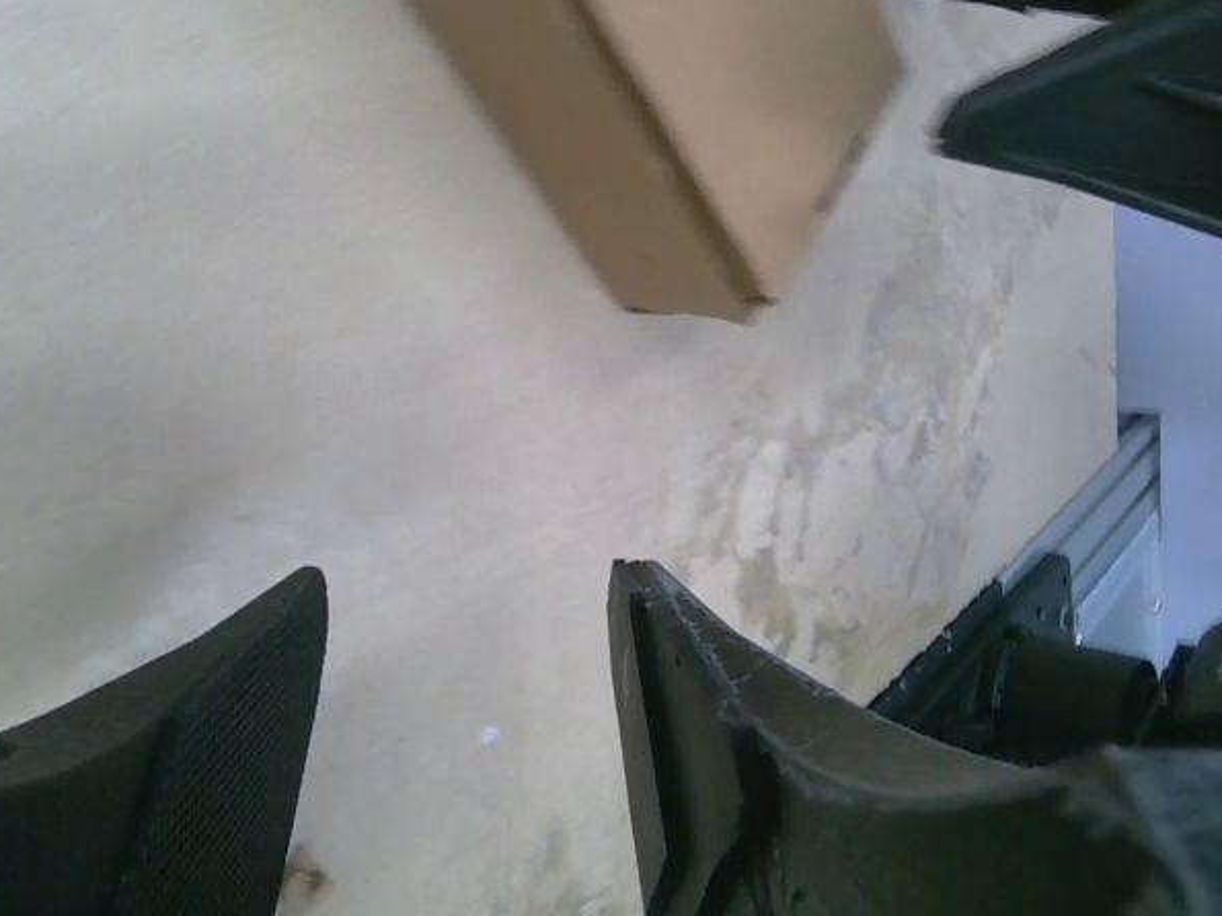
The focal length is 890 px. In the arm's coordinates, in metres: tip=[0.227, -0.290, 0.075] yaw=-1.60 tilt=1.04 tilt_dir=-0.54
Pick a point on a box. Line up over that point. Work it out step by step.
Box: at (674, 54)
Going straight down, the gripper lands at: (312, 540)
Gap right in the image ≈ 0.053 m
Gap up in the image ≈ 0.104 m
Image right, in the arm's axes = (cos(yaw), sin(yaw)) = (cos(-1.60), sin(-1.60)) = (-0.029, -1.000)
Image up, in the arm's axes = (-sin(yaw), cos(yaw)) = (1.000, -0.029)
Move = gap right × image right + gap up × image up = 0.053 × (-0.029, -1.000) + 0.104 × (1.000, -0.029) = (0.102, -0.056) m
Goal = tip + move = (0.227, -0.290) + (0.102, -0.056) = (0.329, -0.346) m
Length of the move = √(0.102² + (-0.056)²) = 0.116 m
Lined up to begin with (within 0.02 m)? 0.116 ≥ 0.02, so no
